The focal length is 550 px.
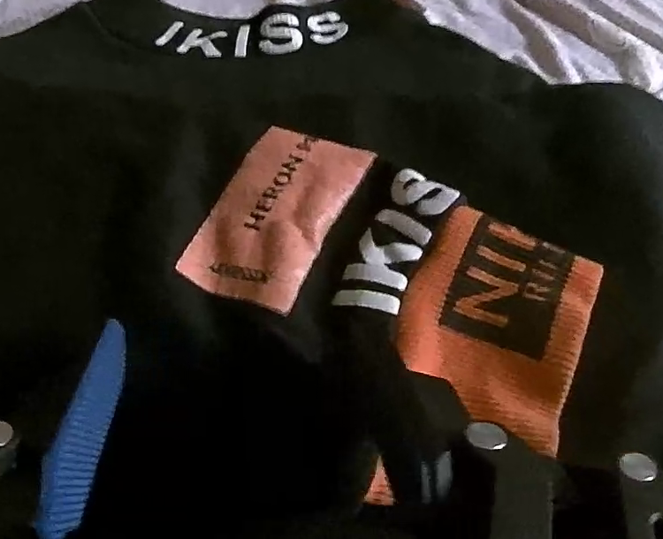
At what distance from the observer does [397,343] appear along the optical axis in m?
0.143

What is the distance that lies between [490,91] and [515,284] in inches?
3.98

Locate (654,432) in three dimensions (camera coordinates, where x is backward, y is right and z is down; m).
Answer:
(-0.129, 0.092, 0.048)

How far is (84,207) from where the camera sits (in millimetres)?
169

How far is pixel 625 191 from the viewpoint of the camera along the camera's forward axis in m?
0.170

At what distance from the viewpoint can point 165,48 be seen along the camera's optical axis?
234mm

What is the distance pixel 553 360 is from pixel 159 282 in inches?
4.49

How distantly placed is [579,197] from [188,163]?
13.5 centimetres

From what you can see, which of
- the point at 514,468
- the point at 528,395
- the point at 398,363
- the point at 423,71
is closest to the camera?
the point at 514,468

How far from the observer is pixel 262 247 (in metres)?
0.161

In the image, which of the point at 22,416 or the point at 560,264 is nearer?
the point at 22,416

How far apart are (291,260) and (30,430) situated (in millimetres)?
94

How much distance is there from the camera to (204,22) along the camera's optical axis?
0.247 metres

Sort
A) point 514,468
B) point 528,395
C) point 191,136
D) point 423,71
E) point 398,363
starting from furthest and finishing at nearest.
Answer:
1. point 423,71
2. point 191,136
3. point 528,395
4. point 398,363
5. point 514,468

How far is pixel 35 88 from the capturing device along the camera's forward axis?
0.688ft

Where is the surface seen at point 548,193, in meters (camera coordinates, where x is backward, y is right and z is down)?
(-0.175, 0.075, -0.024)

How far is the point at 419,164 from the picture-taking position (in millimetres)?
189

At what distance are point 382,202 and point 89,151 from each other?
10.8 centimetres

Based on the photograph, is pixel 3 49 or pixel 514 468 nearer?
pixel 514 468

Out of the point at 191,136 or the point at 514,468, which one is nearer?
the point at 514,468

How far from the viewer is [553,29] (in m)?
0.269

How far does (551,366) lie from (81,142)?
17.7 cm

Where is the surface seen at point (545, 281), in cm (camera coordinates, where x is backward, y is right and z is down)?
(-14.8, 6.2, 0.5)
